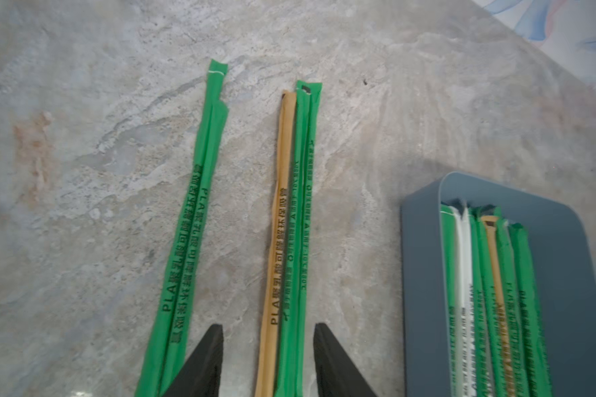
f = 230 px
the lone green straw at (193, 222) lateral position vs fingertips: Left: 5 centimeters.
the lone green straw at (193, 222) along-axis distance ahead of gripper: 6 centimeters.
lateral and vertical gripper move to the tan straw at (282, 209): Right: 1 centimeter, then up: 1 centimeter.
vertical aim offset for the lone green straw at (193, 222), gripper frame: Up: 1 centimeter.
the tan straw at (282, 209) ahead of fingertips along the gripper's pointing direction: 8 centimeters.
